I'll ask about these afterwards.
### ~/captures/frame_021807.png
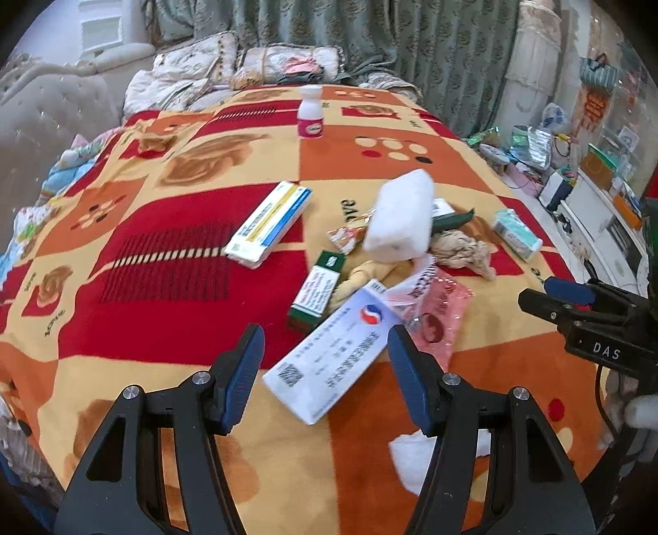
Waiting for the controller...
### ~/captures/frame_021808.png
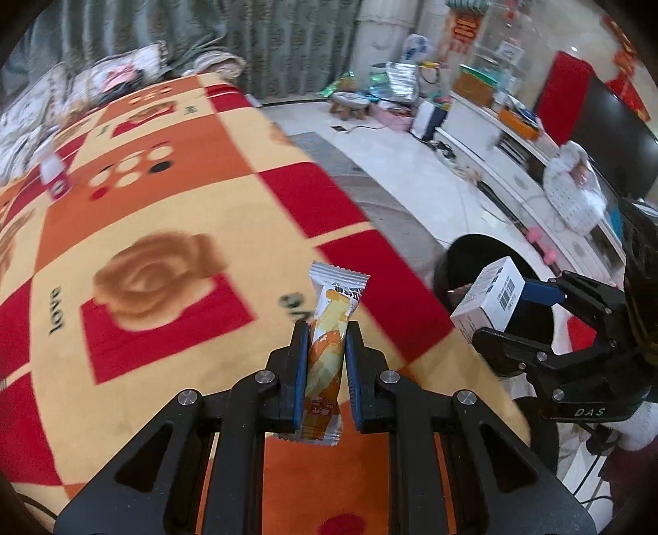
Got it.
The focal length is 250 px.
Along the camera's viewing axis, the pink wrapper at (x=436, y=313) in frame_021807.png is 18.9 cm out.
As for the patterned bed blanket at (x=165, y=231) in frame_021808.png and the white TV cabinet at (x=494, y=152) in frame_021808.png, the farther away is the white TV cabinet.
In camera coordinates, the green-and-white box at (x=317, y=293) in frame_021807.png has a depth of 20.0 cm.
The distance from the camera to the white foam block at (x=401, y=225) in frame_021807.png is 20.1 cm.
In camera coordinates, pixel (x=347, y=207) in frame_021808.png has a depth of 27.6 cm.
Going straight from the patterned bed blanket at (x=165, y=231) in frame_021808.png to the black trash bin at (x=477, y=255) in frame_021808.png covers 40.7 cm.
